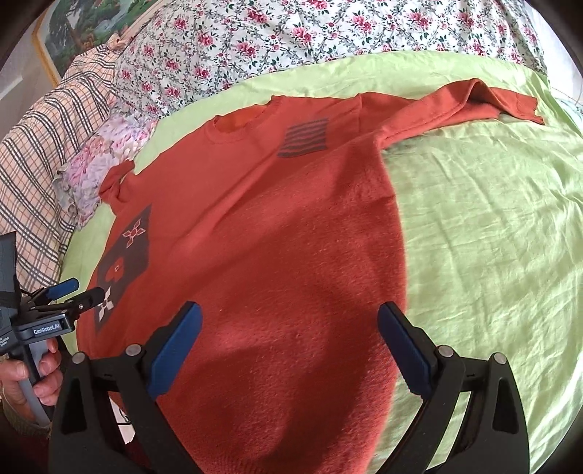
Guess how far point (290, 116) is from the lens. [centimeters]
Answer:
34.4
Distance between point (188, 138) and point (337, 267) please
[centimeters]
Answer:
41.9
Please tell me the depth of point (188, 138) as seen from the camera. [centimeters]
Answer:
39.8
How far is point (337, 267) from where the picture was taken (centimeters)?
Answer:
14.2
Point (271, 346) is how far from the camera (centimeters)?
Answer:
12.7
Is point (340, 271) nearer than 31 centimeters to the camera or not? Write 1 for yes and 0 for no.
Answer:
1
